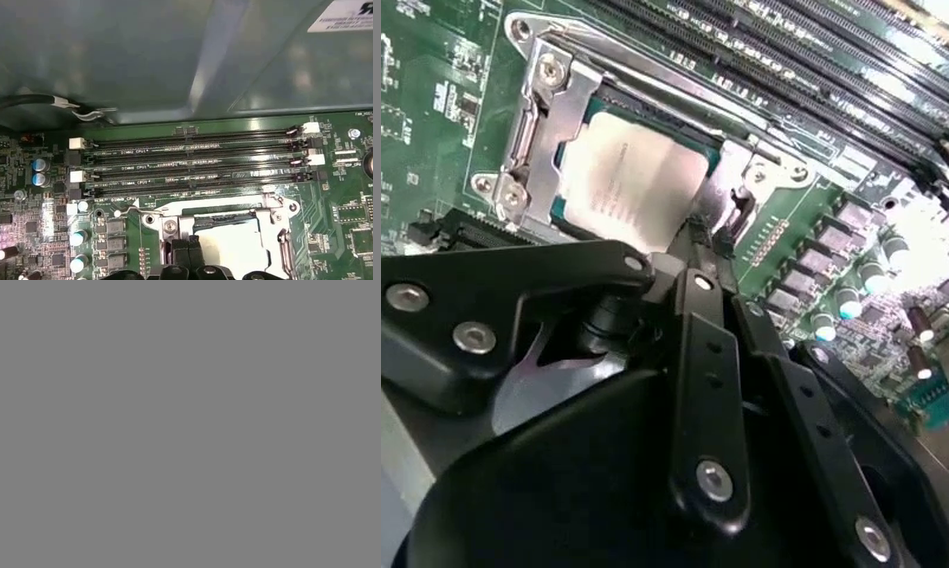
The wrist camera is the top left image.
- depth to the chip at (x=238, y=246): 6.7 in
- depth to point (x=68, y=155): 7.0 in
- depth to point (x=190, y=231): 6.7 in
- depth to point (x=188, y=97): 6.0 in
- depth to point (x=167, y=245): 6.6 in
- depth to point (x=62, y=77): 4.7 in
